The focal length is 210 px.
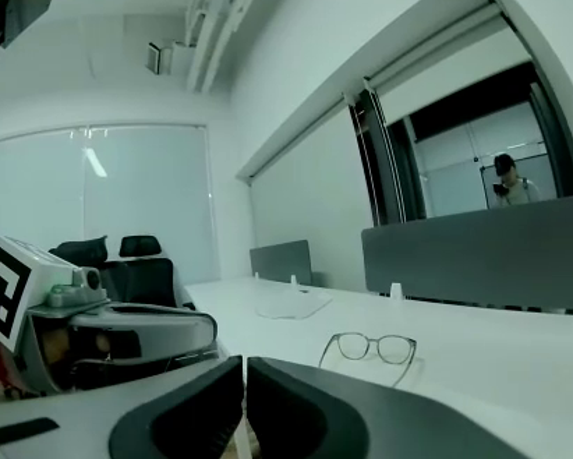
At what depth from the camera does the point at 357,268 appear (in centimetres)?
111.9

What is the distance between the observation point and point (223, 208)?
2.011m

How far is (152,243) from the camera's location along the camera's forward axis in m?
1.520

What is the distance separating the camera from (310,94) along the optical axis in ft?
3.643

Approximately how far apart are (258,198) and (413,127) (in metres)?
1.391

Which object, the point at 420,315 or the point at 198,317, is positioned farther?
the point at 420,315

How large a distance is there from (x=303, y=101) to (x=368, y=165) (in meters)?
0.529

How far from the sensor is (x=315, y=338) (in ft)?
1.582

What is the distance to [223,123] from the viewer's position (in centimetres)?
212.7

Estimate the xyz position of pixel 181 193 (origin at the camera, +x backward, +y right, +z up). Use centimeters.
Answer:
(-181.1, -96.8, 36.0)

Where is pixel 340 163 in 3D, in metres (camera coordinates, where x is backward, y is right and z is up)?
(-1.187, 0.311, 0.368)

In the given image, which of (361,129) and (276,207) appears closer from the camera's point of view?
(361,129)

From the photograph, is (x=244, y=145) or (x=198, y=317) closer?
(x=198, y=317)

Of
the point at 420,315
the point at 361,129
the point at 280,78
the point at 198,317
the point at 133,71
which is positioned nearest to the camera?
the point at 198,317

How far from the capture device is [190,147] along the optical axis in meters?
1.912

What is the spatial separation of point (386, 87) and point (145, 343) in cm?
131.0

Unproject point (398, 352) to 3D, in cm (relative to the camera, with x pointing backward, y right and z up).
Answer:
(-37.1, 23.3, -23.7)

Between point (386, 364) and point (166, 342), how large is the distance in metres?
0.390

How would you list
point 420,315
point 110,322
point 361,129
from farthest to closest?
1. point 361,129
2. point 420,315
3. point 110,322

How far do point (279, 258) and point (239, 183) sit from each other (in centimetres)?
109.5

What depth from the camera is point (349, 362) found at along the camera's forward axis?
1.194 feet

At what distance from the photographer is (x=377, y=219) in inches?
41.31

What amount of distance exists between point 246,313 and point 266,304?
10.8 centimetres
